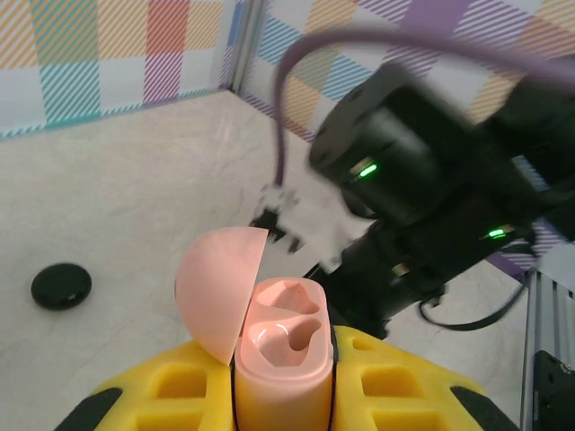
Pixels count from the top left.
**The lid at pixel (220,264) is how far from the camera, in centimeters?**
7.1cm

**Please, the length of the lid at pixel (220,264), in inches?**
1.0in

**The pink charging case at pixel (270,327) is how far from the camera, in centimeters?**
7.8cm

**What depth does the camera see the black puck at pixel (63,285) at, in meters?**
0.329m

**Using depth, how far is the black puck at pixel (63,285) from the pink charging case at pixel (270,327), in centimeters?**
32.5cm

